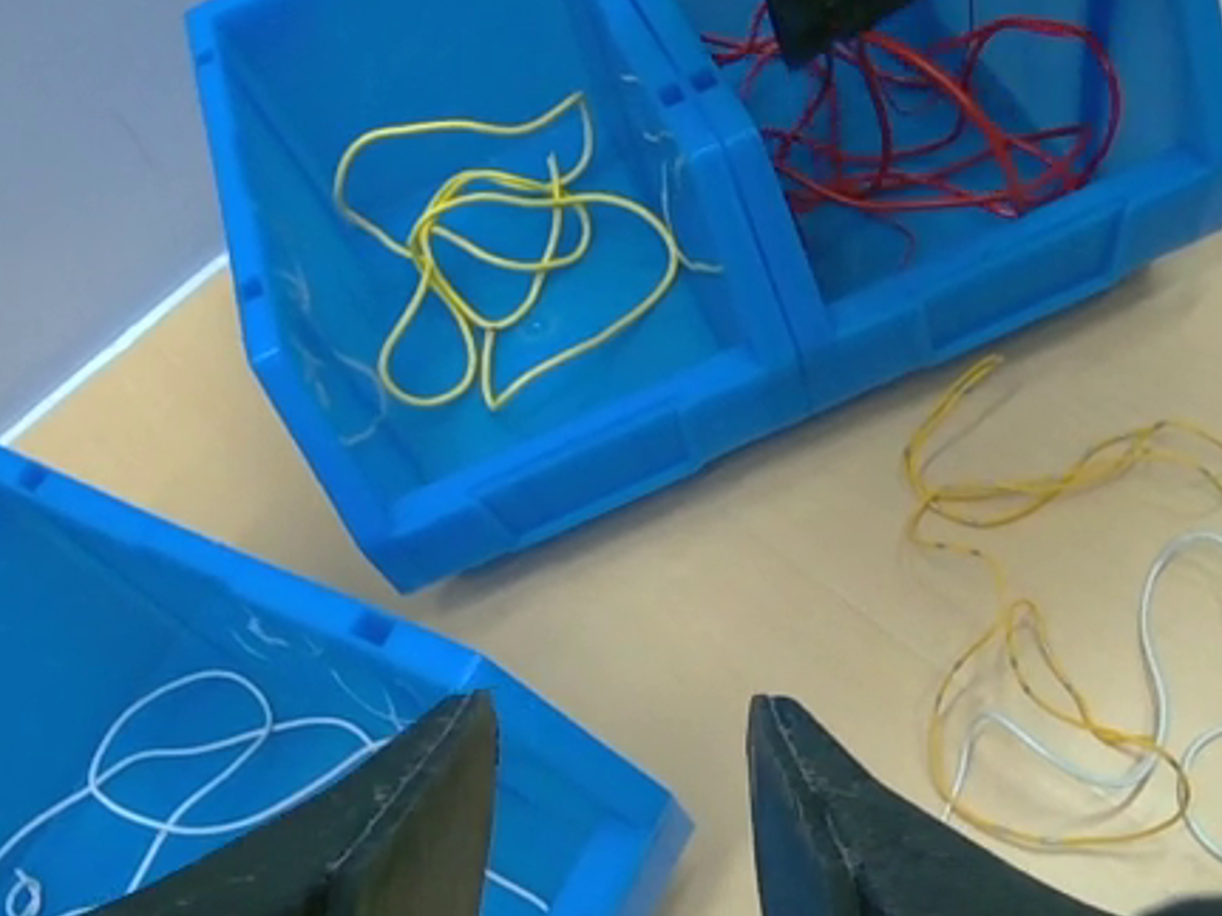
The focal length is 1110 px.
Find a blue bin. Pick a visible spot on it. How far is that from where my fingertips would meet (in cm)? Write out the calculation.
Where the fingertips would meet: pixel (619, 712), depth ≈ 14.9 cm
Blue bin: pixel (474, 7), depth ≈ 44.6 cm
Ahead = object depth - fingertip depth = 44.6 - 14.9 = 29.7 cm
Right of the fingertips ≈ -7.0 cm
Down from the fingertips ≈ -25.3 cm
Straight-line distance = sqrt(ahead^2 + right^2 + down^2) = sqrt(29.7^2 + (-7.0)^2 + (-25.3)^2) = 39.6 cm
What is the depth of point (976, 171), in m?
0.431
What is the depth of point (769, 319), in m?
0.340
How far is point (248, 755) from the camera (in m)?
0.381
